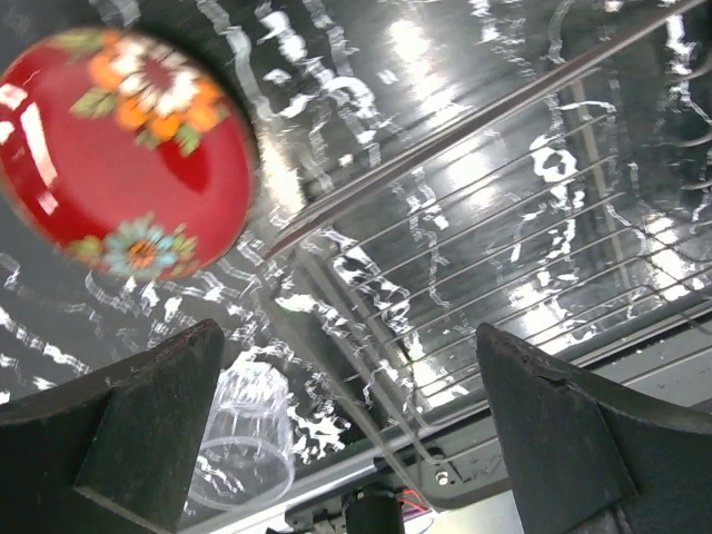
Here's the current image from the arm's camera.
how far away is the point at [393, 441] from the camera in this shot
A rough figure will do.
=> Roughly 45 cm.
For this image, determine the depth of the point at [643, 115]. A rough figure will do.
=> Approximately 30 cm.
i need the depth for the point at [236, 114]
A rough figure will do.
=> The camera is 26 cm from the point at [236, 114].
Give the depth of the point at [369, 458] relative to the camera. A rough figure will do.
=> Estimated at 47 cm.
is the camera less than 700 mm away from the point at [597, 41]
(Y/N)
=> Y.
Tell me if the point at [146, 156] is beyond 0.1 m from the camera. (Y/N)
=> Y.
